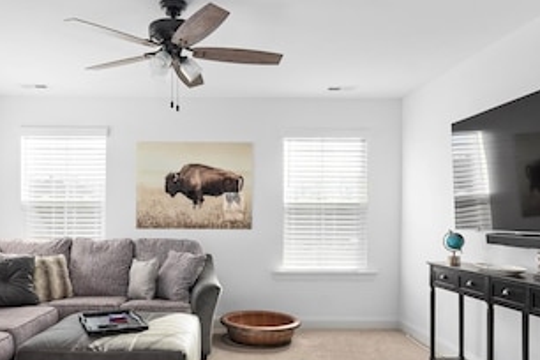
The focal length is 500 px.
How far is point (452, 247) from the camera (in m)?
3.713
